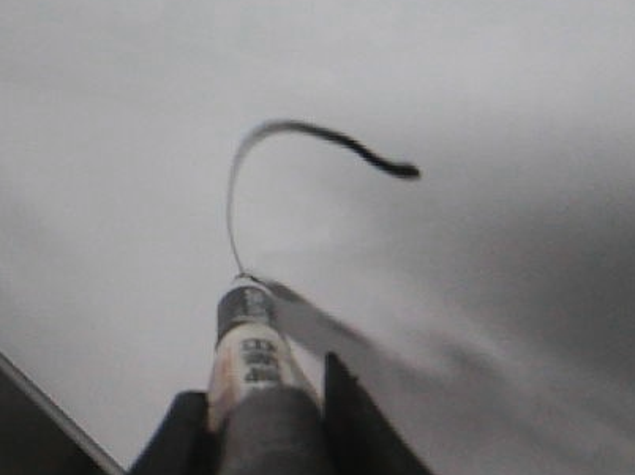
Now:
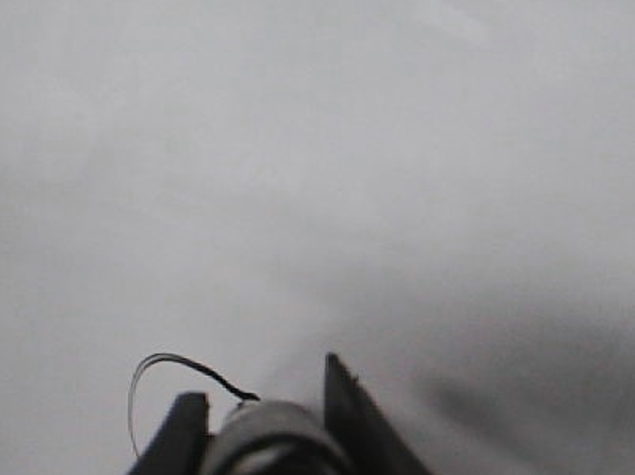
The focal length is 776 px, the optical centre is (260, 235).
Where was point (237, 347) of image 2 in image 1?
[387, 97]
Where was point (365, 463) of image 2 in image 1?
on the gripper
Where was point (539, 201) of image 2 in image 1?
out of view
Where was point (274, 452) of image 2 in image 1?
on the gripper
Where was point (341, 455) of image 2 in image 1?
on the gripper
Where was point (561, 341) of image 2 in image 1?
out of view
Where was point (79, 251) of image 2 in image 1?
out of view
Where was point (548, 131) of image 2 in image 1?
out of view
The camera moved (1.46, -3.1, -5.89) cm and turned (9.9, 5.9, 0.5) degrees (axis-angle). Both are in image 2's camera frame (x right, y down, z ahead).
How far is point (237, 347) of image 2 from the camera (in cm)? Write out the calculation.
Match in image 1: (387, 97)
Lens distortion: small
With the camera's turn undone = (387, 97) rotated by (-9.9, -5.9, -0.5) degrees = (304, 233)
Parallax in y = 233 - 347 = -114 px
Pixels from centre = 233 - 235 = -2 px
Depth = (focal length × move down - pixels from centre × move ahead) / parallax = (776 × (-3.1) - (-2) × (-5.89)) / (-114) = (-2405.6 - 11.78) / (-114) = -2417.38 / (-114) = 21.2 cm
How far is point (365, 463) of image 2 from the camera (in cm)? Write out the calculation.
Match in image 1: it moves with the camera, so can't triangulate
Estimated depth ≈ 9.4 cm
